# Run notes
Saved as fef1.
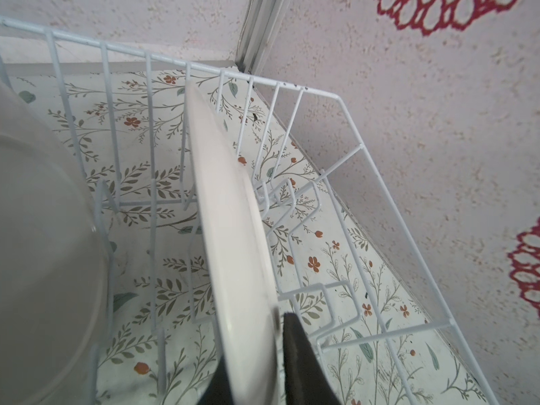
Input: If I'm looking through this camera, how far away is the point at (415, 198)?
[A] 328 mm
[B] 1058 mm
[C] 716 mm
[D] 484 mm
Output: A
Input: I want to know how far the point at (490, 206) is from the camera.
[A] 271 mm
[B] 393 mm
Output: A
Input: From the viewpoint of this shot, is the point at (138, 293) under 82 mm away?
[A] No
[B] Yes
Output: A
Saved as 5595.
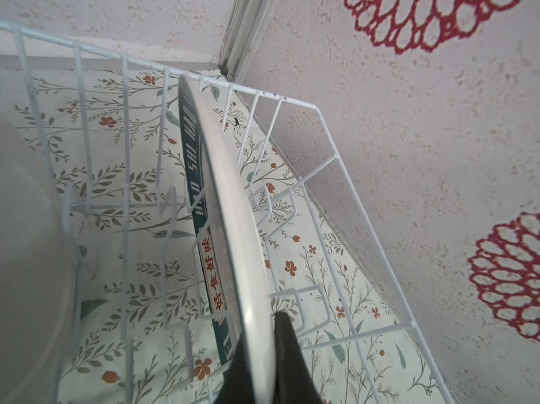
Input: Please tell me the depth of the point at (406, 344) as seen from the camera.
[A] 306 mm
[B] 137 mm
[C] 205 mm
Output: A
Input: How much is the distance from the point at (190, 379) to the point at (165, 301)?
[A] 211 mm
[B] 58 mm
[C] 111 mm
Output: B
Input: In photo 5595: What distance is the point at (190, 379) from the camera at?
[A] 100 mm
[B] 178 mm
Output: B
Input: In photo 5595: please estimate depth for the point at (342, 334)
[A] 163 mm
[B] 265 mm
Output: B
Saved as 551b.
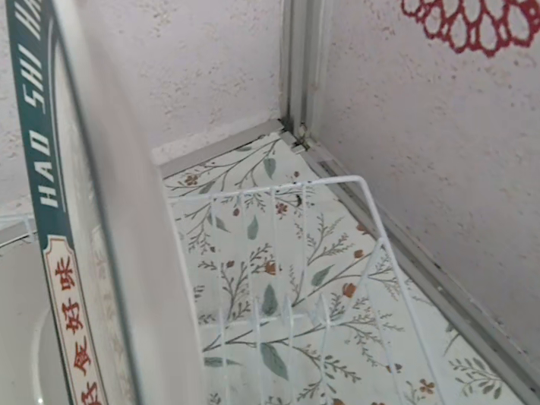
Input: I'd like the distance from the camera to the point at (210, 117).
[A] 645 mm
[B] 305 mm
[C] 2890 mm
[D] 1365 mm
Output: A
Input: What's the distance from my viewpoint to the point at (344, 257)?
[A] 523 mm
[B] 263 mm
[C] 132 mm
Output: A
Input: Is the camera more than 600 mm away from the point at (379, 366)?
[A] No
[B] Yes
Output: A
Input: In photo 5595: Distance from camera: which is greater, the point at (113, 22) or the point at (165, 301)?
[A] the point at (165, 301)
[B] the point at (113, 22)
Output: B
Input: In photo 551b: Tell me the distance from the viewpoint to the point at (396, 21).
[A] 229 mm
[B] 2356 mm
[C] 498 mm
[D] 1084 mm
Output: C
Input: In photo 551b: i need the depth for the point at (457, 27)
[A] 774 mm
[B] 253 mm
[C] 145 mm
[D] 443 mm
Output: D
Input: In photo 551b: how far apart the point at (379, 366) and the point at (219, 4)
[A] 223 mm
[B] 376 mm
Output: B
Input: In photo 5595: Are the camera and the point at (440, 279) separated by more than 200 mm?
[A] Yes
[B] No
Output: A
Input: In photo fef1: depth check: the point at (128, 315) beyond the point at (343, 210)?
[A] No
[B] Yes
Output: A
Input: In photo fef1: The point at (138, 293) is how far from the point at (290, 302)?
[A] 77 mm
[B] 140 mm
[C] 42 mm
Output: B
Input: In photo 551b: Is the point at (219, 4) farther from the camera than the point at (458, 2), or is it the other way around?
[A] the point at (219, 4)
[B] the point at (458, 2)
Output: A
